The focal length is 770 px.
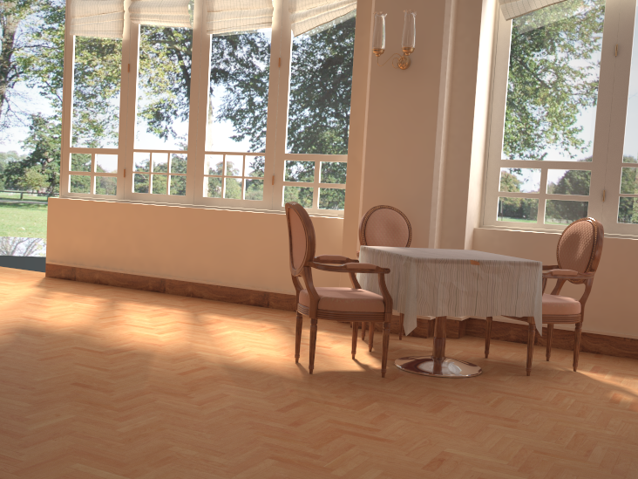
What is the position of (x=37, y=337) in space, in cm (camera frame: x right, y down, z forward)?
(-175, 60, 473)

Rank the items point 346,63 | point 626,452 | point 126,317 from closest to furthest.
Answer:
point 626,452, point 126,317, point 346,63

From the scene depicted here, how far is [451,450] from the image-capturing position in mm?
3041

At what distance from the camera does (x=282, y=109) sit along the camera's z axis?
21.7 ft

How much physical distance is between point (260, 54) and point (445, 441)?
4.42m

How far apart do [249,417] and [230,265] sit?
11.4 ft

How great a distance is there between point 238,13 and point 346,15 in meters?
1.02

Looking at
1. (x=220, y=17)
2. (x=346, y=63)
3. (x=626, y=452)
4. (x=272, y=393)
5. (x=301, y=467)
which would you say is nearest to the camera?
(x=301, y=467)

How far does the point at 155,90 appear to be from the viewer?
23.7ft

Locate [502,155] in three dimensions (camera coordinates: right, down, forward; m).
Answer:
(1.35, -0.62, 5.76)

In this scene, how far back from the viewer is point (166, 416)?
3251mm

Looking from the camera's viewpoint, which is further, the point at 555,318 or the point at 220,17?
the point at 220,17

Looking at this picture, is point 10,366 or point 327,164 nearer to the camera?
point 10,366

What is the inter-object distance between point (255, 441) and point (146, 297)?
3959 millimetres

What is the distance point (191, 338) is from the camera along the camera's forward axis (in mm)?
4977

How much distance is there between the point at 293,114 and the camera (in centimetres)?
657

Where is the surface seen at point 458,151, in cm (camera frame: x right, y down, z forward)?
(99, -63, 554)

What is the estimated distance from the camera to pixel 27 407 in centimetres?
326

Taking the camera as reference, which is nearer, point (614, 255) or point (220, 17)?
point (614, 255)

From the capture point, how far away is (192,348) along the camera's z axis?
4679 mm

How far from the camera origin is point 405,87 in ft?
18.2

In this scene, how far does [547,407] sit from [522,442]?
2.15ft

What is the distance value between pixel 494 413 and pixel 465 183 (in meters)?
2.27
